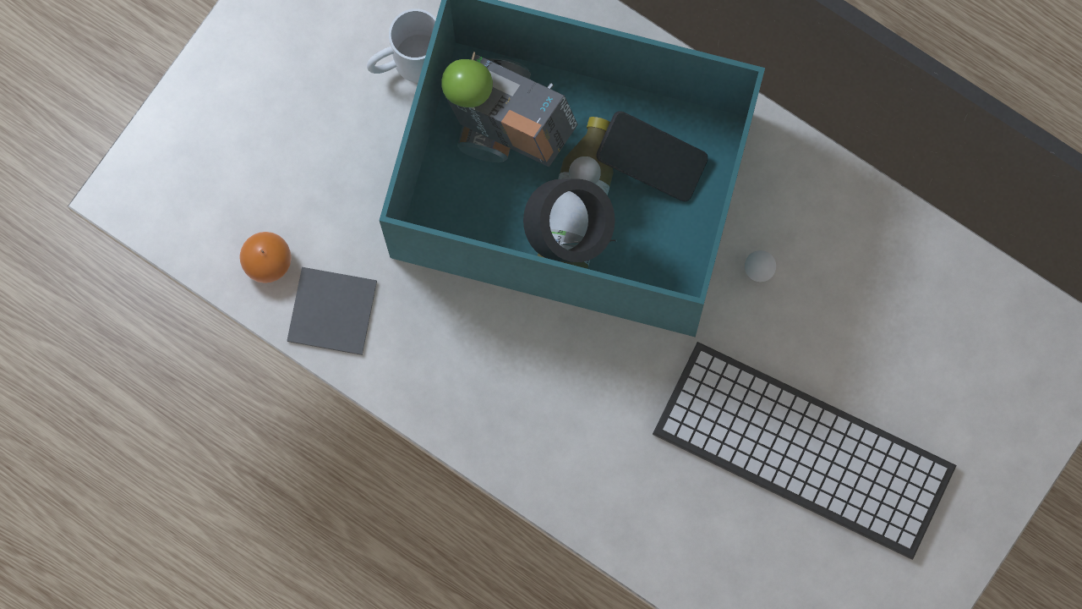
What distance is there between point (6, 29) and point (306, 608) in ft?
3.370

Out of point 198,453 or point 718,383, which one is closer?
point 718,383

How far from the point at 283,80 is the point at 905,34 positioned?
1.203m

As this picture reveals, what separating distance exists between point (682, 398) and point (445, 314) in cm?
31.9

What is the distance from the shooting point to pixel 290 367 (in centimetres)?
435.9

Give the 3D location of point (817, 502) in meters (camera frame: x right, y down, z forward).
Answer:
(0.344, 0.246, 3.539)

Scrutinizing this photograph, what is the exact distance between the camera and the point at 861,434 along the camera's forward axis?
3.557 metres

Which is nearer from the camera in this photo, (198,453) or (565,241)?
(565,241)

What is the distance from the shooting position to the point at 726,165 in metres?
3.635

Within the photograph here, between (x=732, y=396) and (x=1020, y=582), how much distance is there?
92.0cm

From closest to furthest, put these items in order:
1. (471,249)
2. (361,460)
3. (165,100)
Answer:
(471,249) < (165,100) < (361,460)

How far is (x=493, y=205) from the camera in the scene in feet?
11.902

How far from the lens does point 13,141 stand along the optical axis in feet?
14.533

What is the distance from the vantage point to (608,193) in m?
3.630

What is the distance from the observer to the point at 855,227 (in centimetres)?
362.1

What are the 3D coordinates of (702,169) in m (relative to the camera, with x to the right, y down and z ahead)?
(0.205, -0.171, 3.620)

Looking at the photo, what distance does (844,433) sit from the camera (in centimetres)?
355.8

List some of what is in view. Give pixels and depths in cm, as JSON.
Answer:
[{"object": "ball", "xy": [585, 169], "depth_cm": 352.8}, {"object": "phone", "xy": [652, 156], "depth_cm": 359.1}]
